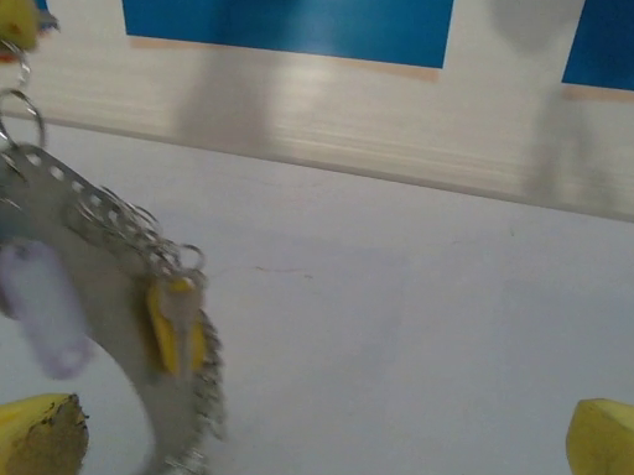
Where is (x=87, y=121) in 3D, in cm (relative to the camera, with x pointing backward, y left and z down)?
(-73.4, 34.6, -17.4)

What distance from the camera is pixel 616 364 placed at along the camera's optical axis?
1.072 ft

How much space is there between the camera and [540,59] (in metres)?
0.51

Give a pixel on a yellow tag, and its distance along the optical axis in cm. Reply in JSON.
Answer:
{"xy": [166, 340], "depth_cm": 19.4}

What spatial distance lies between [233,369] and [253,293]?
0.262 ft

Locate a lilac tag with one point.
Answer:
(37, 302)

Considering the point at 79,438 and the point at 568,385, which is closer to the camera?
the point at 79,438

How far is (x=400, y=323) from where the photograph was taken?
35.7cm

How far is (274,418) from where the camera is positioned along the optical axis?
0.914ft

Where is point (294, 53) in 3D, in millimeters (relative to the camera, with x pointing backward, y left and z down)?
(-587, 28, -221)

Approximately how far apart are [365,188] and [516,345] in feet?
0.89

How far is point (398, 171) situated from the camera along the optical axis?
610 millimetres

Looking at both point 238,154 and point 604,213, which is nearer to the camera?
point 604,213

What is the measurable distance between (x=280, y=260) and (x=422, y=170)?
0.26 meters

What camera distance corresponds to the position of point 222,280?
1.294 ft

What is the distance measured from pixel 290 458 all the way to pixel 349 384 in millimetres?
64

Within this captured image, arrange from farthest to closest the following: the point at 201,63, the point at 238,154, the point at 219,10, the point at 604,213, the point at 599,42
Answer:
the point at 238,154
the point at 201,63
the point at 219,10
the point at 604,213
the point at 599,42

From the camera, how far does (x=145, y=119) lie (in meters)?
0.70

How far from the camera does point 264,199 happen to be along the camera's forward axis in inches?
20.66
